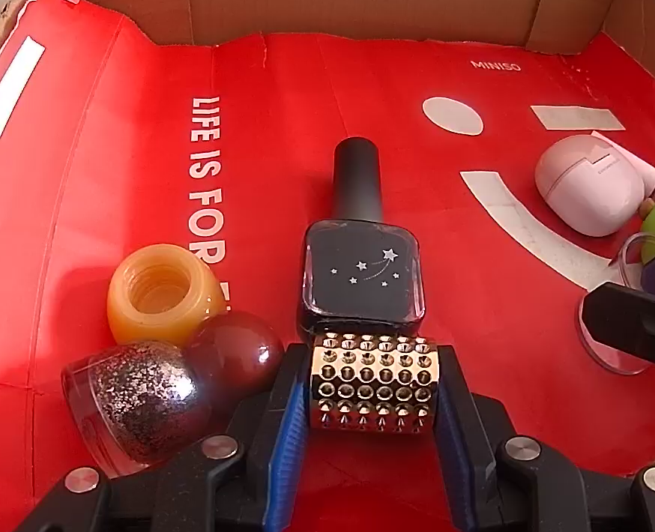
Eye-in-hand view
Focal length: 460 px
Input: Is pixel column 540, row 222 located more distant from the camera compared to pixel column 261, row 86?
Output: No.
Input: Please tell me the depth of pixel column 121, row 297 as seen from the camera.
Output: Approximately 11.8 cm.
Input: What depth does the camera see pixel column 614, row 177 at?
Output: Approximately 15.9 cm.
Input: Guess how far pixel column 480, row 171 is from the lens.
Output: Approximately 18.7 cm.
Input: what depth is pixel column 52, row 251 at
Output: Approximately 12.9 cm.
